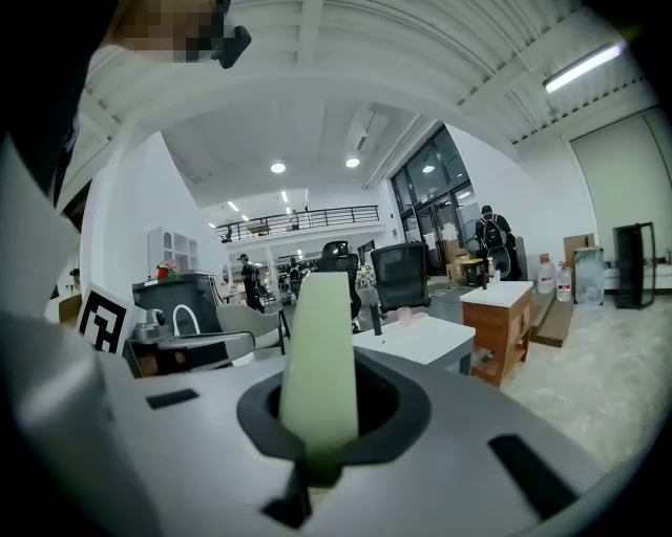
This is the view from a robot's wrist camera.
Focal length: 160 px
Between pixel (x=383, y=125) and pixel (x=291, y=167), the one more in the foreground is pixel (x=383, y=125).
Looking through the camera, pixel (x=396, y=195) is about 6.17 metres away.
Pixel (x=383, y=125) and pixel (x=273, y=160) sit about 4.22 metres from each other.
